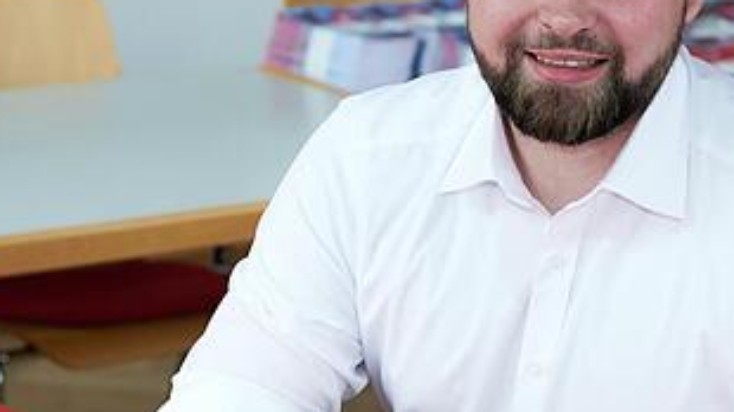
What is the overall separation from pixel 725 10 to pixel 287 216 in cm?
200

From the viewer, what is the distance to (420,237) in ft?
5.96

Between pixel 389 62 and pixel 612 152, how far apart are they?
4.91ft

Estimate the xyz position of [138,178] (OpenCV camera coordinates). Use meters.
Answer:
(-0.28, -0.03, 2.81)

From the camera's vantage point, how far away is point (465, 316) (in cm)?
182

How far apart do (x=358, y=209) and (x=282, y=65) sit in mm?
1650

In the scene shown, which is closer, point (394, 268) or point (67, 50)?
point (394, 268)

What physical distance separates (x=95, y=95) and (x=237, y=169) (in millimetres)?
519

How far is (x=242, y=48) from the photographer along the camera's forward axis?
5148 mm

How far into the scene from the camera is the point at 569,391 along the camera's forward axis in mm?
1784

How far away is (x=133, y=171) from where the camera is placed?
2.84 meters

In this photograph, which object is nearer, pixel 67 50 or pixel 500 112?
pixel 500 112

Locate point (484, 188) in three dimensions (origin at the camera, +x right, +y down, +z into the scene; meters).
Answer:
(0.09, -0.01, 1.80)

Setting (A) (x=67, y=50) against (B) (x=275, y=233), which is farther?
(A) (x=67, y=50)

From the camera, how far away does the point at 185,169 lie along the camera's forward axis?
113 inches

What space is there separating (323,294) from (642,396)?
0.88 ft

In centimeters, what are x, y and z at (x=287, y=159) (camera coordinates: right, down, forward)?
(-10, -6, 295)

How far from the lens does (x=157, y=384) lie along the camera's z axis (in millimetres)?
4329

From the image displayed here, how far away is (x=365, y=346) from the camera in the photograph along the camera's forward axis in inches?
73.8

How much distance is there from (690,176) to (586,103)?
0.35 feet

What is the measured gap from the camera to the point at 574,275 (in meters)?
1.77
